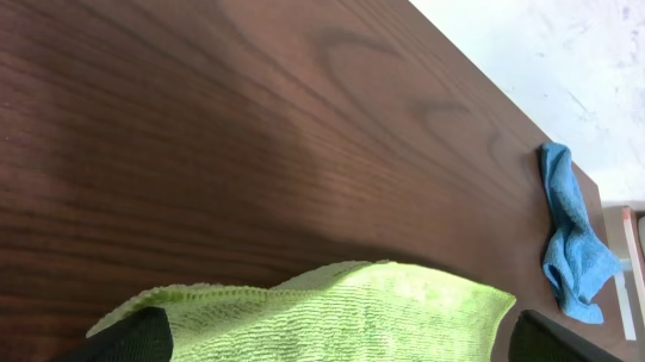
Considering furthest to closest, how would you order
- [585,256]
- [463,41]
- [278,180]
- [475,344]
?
[585,256], [463,41], [475,344], [278,180]

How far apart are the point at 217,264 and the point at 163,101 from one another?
2.77 inches

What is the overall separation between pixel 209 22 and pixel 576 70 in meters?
0.475

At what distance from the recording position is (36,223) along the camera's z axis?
4.82 inches

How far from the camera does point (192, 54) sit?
0.571 ft

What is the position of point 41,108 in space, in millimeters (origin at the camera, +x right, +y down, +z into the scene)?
(-92, -24, 130)

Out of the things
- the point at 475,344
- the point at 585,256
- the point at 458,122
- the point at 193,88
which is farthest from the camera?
the point at 585,256

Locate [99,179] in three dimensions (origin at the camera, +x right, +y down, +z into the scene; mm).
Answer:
(-78, -1, 137)

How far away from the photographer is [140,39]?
15.9cm

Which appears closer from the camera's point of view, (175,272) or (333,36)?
(175,272)

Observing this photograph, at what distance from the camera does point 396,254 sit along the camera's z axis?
24.8 cm

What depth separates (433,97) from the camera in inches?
13.06

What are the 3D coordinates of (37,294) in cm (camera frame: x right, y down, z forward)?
(-8.6, 3.4, 11.8)

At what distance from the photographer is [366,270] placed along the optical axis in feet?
0.695

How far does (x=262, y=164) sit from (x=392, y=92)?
14.0 centimetres

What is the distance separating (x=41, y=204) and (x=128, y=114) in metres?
0.044

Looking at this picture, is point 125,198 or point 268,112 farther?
point 268,112

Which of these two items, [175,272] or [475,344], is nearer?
[175,272]

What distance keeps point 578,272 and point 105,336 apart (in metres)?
0.528

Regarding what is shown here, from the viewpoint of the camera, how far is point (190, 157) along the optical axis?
0.163 metres

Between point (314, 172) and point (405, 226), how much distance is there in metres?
0.087

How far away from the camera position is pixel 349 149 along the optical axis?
23.8 centimetres

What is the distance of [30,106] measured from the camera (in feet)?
0.419
